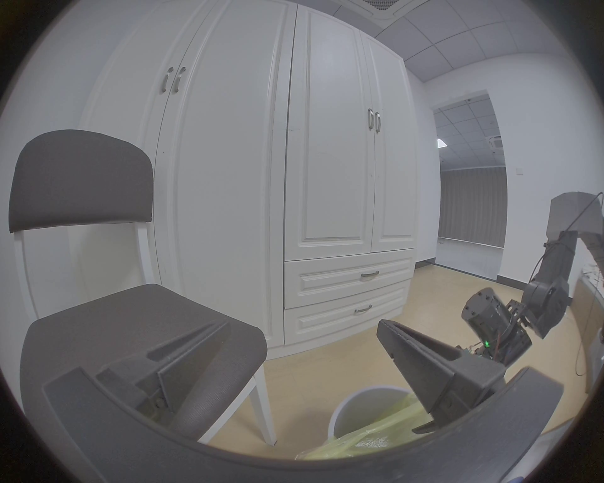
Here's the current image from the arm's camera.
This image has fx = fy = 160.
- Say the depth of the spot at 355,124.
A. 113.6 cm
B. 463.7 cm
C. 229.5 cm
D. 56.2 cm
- D
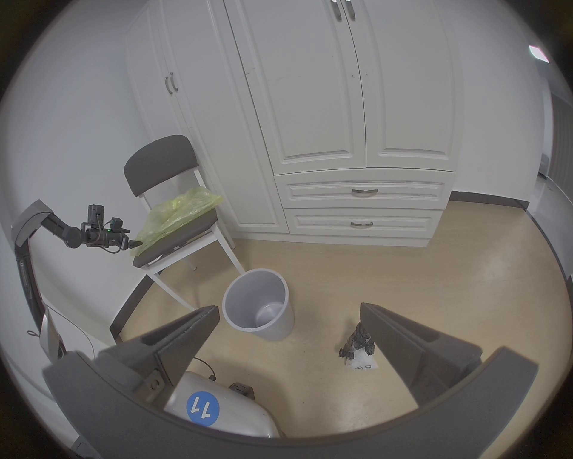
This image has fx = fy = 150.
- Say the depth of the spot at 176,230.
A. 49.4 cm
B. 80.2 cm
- A
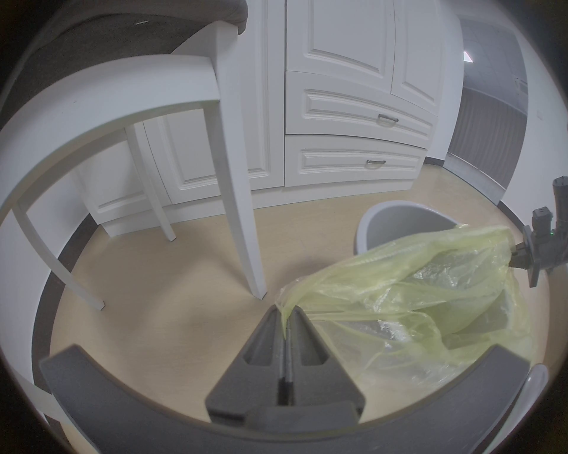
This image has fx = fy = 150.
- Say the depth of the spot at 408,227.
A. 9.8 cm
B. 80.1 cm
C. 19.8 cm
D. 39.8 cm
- C
